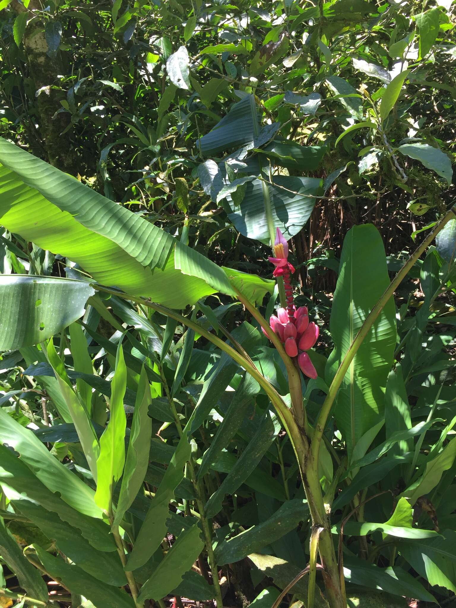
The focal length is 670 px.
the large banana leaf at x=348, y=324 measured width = 0.5 ft
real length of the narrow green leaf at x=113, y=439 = 1.0 ft
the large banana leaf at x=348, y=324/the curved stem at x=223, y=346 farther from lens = the large banana leaf
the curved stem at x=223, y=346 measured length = 1.5 ft
